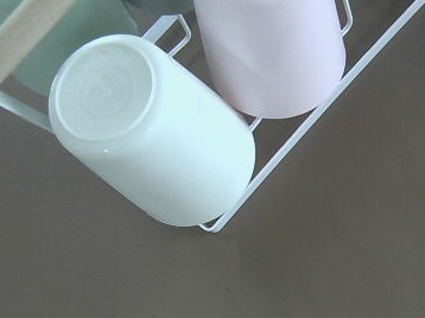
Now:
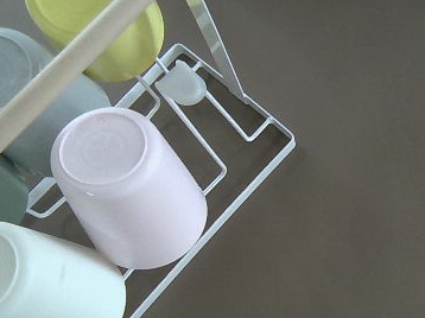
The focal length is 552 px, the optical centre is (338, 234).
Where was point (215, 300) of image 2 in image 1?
[337, 173]
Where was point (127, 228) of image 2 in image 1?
[269, 54]
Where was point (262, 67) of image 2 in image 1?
out of view
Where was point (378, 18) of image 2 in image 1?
out of view
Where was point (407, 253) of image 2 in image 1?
out of view
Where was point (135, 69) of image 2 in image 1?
out of view
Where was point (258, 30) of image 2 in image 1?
out of view
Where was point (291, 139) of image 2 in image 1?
out of view
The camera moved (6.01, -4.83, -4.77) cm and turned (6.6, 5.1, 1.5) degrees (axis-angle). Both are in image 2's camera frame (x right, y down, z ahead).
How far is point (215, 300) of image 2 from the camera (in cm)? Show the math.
Same point in image 1: (337, 173)
Lens distortion: small
Corrected for the turn = (337, 173) rotated by (-6.6, -5.1, -1.5) degrees = (287, 237)
Shift in x = 287 - 215 = 72 px
Pixels from centre = 287 - 338 = -51 px
Depth = (focal length × move right - pixels from centre × move ahead) / shift = (552 × 6.01 - (-51) × (-4.77)) / 72 = (3317.52 - 243.27) / 72 = 3074.25 / 72 = 42.7 cm
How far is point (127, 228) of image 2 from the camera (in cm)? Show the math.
Same point in image 1: (269, 54)
Lens distortion: small
Corrected for the turn = (269, 54) rotated by (-6.6, -5.1, -1.5) degrees = (217, 122)
Shift in y = 122 - 228 = -106 px
Pixels from centre = 122 - 234 = -112 px
Depth = (focal length × move down - pixels from centre × move ahead) / shift = (552 × (-4.83) - (-112) × (-4.77)) / (-106) = (-2666.16 - 534.24) / (-106) = -3200.4 / (-106) = 30.2 cm
